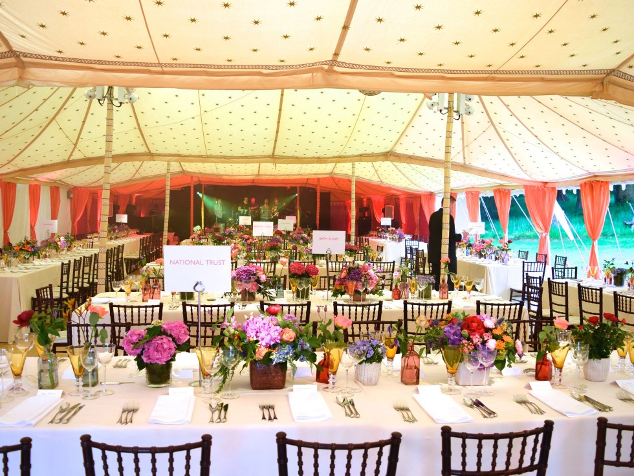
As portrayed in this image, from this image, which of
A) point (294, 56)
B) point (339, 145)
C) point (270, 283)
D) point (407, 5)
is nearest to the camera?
point (407, 5)

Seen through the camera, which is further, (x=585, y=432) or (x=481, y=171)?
(x=481, y=171)

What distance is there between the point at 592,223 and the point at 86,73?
10.9 meters

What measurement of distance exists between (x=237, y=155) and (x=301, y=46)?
29.6 feet

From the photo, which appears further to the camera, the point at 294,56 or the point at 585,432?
the point at 294,56

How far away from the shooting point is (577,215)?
1943 cm

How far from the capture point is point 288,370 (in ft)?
10.6

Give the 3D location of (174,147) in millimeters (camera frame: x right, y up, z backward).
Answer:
(-3247, 2054, -12148)

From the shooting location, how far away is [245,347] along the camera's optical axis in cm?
282

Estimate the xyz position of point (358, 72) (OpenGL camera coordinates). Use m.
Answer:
(0.35, 1.42, -4.61)

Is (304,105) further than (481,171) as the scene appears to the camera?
No

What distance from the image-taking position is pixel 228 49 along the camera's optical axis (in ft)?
13.9

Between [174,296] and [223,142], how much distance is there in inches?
253

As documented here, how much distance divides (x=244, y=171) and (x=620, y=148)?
13408 millimetres

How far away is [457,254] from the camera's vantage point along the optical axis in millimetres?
14303

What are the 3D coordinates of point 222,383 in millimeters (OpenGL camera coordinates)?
(-484, -744, -2746)

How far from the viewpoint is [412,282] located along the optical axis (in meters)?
6.27

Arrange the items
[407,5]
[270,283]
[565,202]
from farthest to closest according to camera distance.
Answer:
[565,202], [270,283], [407,5]

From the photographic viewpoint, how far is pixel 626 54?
4.29 metres

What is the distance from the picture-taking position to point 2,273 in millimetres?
7969

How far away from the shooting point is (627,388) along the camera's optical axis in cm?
306

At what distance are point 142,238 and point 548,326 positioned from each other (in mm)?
17941

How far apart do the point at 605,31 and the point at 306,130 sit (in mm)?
7402
